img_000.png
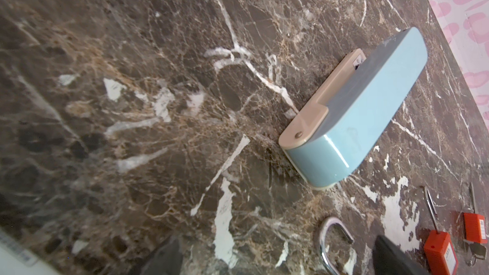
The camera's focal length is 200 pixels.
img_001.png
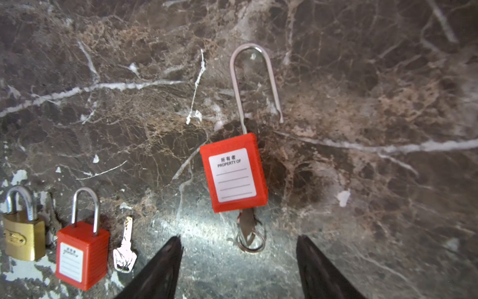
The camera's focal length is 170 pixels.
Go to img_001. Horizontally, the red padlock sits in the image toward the left.
